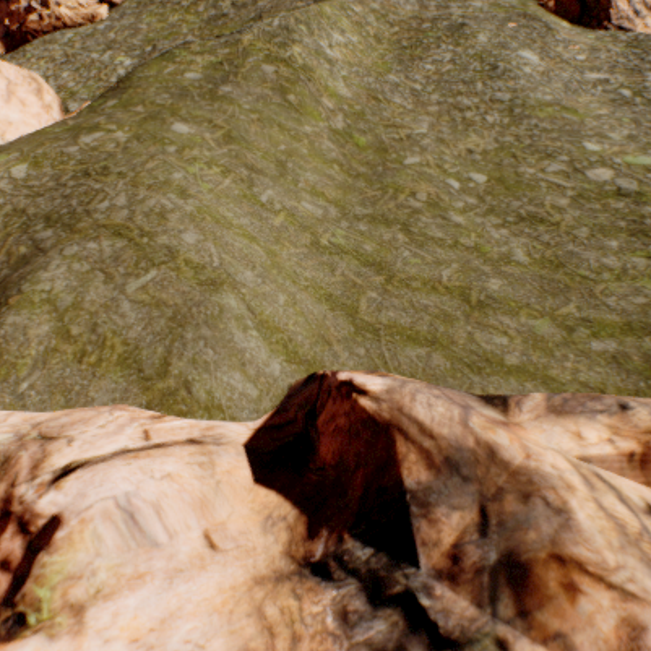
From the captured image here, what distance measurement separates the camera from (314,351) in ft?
50.1

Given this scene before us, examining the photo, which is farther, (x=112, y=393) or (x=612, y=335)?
(x=612, y=335)

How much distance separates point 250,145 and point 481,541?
65.2 feet

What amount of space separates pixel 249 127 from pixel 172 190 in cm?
801

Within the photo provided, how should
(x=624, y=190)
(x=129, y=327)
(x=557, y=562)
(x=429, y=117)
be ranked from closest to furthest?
(x=557, y=562) → (x=129, y=327) → (x=624, y=190) → (x=429, y=117)

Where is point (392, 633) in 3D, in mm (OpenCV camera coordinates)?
(896, 4193, 7674)

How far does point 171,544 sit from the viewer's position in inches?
366

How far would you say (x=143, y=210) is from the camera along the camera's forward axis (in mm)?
17178

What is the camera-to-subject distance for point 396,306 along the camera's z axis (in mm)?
17675

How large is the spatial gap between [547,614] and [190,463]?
252 inches

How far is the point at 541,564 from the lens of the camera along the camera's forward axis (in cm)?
786

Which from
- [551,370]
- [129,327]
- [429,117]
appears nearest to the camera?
[129,327]

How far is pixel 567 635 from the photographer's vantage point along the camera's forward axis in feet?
24.1

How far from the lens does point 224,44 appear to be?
3168 cm

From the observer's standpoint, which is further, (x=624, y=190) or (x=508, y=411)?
(x=624, y=190)

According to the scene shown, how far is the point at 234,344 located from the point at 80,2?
65.6 metres

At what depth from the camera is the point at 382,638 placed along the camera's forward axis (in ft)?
25.0

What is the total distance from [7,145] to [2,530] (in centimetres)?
2046

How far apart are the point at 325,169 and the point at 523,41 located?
1061 inches

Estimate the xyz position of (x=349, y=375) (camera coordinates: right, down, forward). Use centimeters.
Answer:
(48, 97, 1078)

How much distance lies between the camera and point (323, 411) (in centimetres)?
1095

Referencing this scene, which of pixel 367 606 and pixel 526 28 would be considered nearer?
pixel 367 606

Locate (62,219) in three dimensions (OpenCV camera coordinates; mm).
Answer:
(-9025, -3663, 17160)
